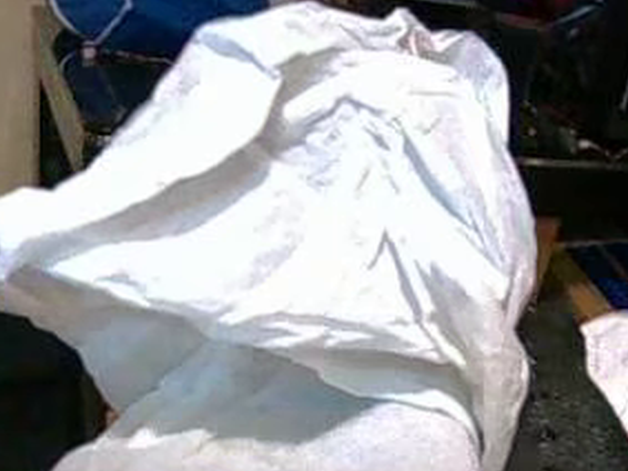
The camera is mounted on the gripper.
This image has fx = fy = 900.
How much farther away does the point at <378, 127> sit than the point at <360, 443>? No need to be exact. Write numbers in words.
Thirty millimetres.

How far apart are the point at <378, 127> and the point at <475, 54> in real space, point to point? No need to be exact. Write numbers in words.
Thirty-four millimetres.

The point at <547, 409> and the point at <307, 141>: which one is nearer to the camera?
The point at <547, 409>.

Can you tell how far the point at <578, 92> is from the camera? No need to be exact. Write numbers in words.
One thousand fifty-five millimetres.

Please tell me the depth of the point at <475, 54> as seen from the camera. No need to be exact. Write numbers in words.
One hundred twenty-two millimetres.

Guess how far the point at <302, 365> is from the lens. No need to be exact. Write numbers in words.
Sixty-nine millimetres.

